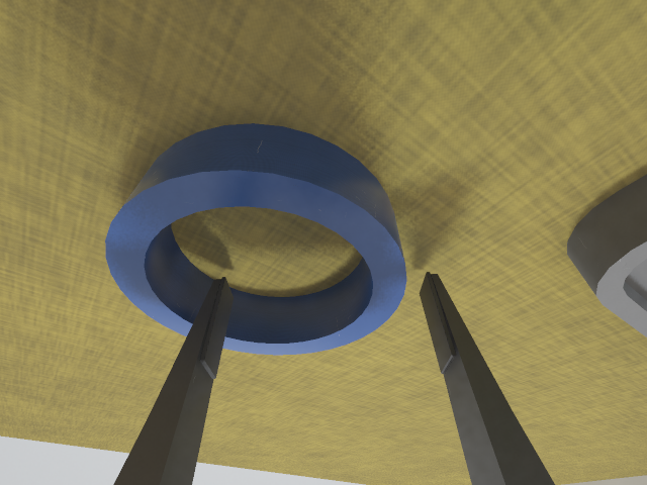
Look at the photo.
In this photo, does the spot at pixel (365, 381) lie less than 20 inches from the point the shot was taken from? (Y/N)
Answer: Y
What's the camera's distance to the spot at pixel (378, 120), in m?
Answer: I'd estimate 0.090 meters.
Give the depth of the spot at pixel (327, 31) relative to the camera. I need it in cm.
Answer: Close to 7.5 centimeters.
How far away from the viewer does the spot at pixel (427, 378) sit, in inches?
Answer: Around 8.8 inches.
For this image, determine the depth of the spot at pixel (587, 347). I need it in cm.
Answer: About 18.6 centimeters.
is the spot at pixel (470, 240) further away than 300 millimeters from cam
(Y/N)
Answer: N
